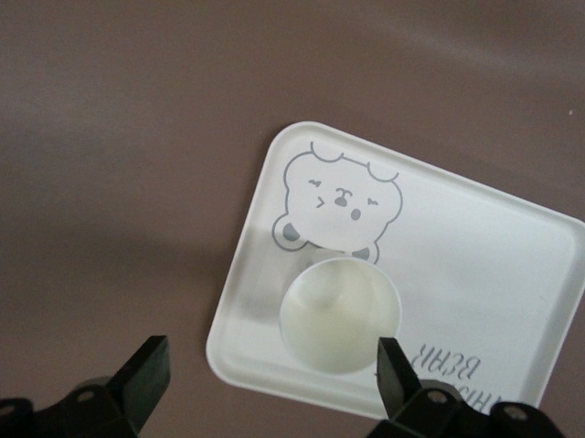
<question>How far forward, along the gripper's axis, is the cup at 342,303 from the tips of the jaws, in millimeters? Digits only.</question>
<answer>135</answer>
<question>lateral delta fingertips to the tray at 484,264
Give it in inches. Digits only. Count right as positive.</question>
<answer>7.1</answer>
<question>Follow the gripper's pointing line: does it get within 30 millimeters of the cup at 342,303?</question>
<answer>No</answer>
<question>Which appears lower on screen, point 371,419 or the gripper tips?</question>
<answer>Point 371,419</answer>
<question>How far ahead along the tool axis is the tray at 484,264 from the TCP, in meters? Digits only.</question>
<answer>0.152</answer>
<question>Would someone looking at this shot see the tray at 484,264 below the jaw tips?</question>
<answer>No</answer>
